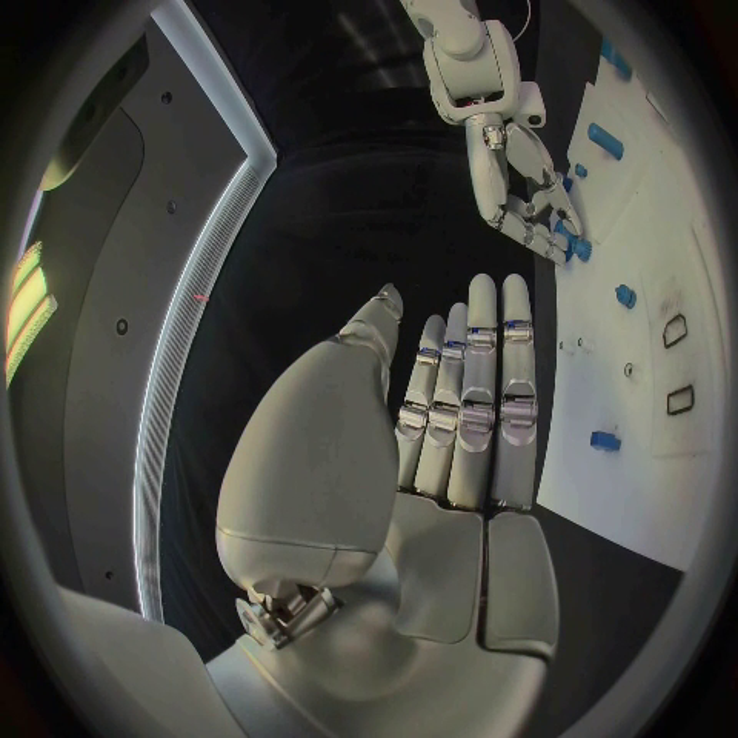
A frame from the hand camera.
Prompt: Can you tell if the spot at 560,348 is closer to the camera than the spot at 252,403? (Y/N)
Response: Y

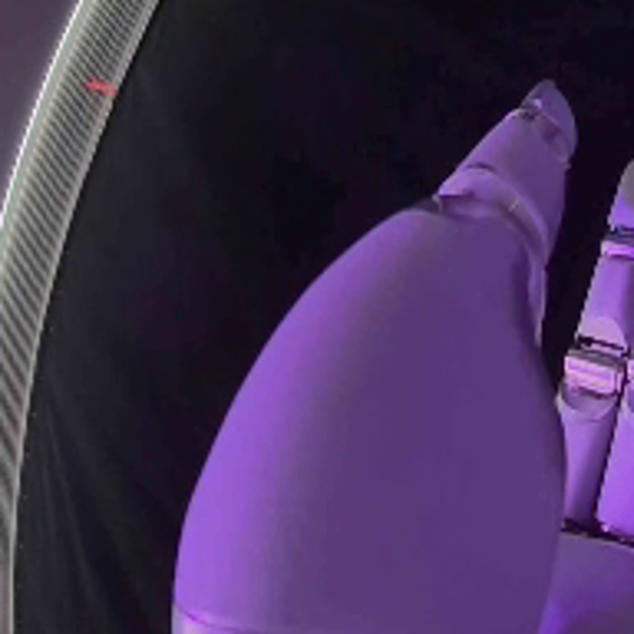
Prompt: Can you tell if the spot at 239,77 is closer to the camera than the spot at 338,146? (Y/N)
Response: N

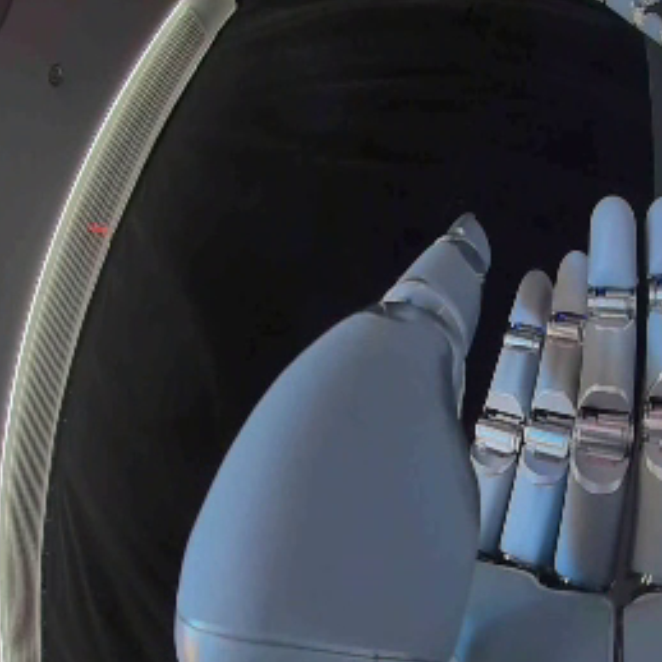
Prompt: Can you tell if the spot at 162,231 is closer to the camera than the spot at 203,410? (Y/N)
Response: N

